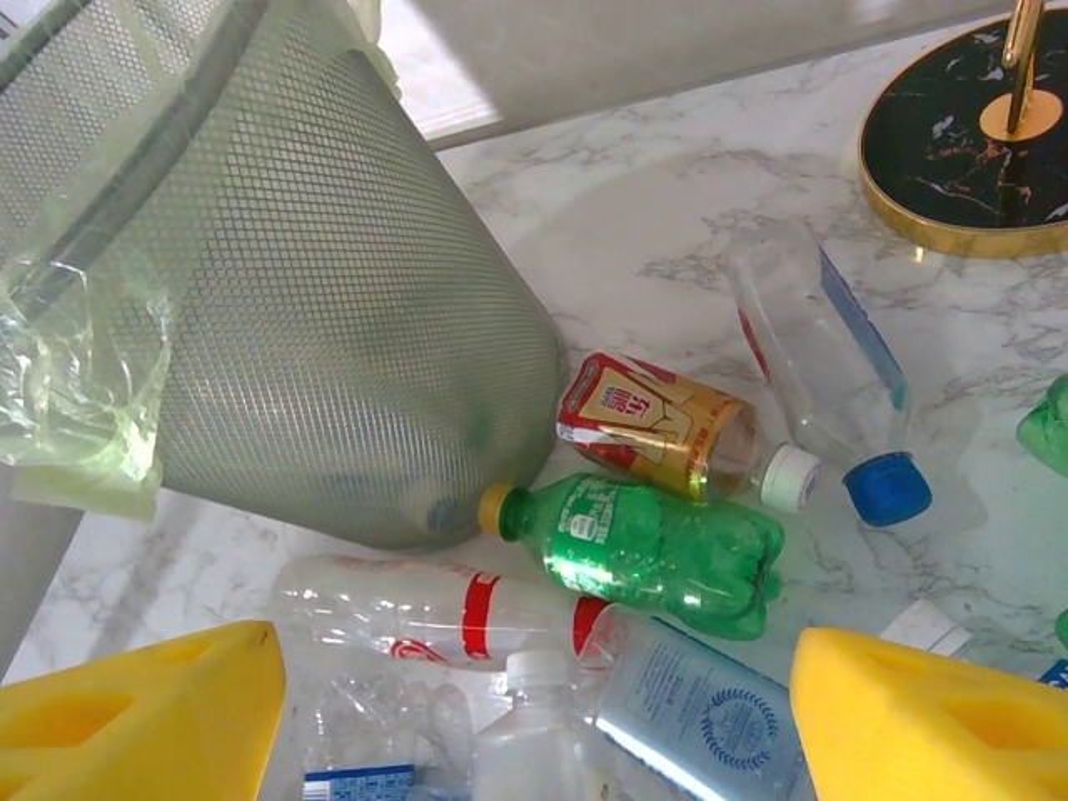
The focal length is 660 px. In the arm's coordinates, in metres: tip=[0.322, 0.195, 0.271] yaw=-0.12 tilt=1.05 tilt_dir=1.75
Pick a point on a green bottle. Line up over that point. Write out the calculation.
Green bottle: at (636, 546)
Where the gripper would land: (784, 749)
Error right in the picture ~ -0.051 m
Error up in the picture ~ 0.087 m
Picture right, in the arm's axes = (cos(yaw), sin(yaw)) = (cos(-0.12), sin(-0.12)) = (0.993, -0.120)
Picture up, in the arm's axes = (-sin(yaw), cos(yaw)) = (0.120, 0.993)
Move = error right * picture right + error up * picture up = -0.051 * (0.993, -0.120) + 0.087 * (0.120, 0.993) = (-0.040, 0.093) m
Target = tip + move = (0.322, 0.195) + (-0.040, 0.093) = (0.282, 0.288) m
Distance to move = sqrt((-0.040)**2 + 0.093**2) = 0.101 m
Already lined up (within 0.02 m)? 0.101 >= 0.02, so no
